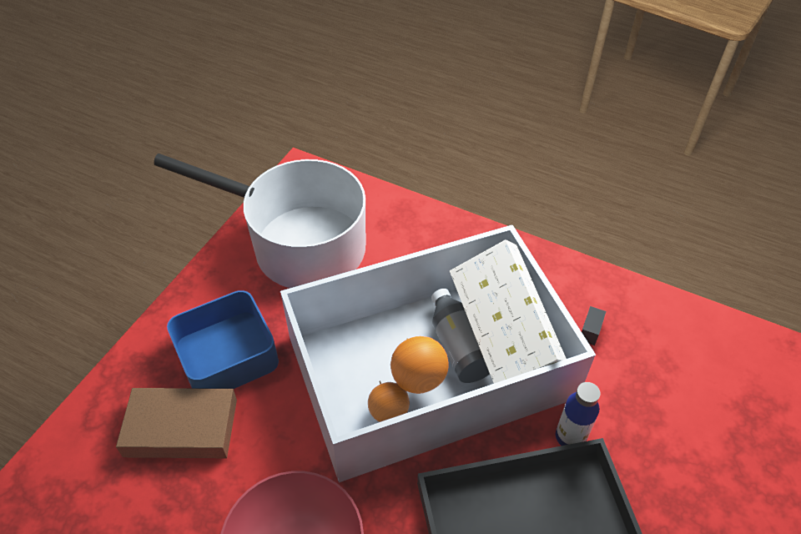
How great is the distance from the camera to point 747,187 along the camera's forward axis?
232.4cm

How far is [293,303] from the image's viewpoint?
110.4 cm

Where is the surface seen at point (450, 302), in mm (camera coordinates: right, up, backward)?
(79, -55, -1144)

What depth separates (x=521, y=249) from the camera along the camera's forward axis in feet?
3.75

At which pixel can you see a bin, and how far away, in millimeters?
(224, 342), 1166 millimeters

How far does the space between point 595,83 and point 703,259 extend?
847mm

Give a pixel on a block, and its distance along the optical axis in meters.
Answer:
[593, 324], 1.157 meters

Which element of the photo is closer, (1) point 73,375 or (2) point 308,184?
(2) point 308,184

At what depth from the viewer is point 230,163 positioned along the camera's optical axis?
7.811 ft

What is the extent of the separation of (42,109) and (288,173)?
1.68 meters

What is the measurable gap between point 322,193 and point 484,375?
0.45m

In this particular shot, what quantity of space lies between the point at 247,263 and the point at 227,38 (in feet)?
5.97

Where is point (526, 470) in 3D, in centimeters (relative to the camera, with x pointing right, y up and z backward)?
(17.7, -28.6, -103.4)

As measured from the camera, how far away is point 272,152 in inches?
95.08

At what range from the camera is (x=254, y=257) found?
1282 millimetres

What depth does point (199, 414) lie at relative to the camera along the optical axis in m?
1.05

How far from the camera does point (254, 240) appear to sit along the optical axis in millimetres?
1201

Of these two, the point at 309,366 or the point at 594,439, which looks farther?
the point at 594,439

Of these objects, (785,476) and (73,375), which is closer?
(785,476)
